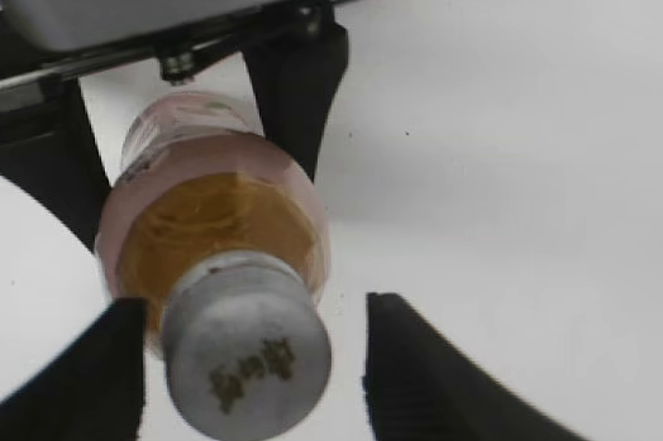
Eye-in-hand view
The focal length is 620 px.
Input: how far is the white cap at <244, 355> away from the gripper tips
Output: About 19 millimeters.
